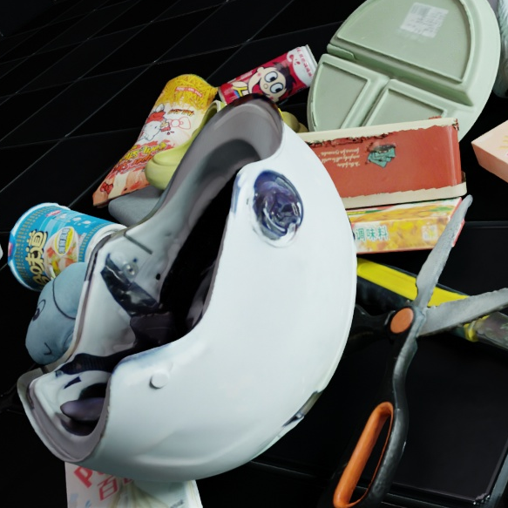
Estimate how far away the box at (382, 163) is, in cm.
68.6
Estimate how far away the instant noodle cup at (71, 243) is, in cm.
83.7
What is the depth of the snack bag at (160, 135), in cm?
106.1
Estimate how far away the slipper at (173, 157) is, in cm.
88.5
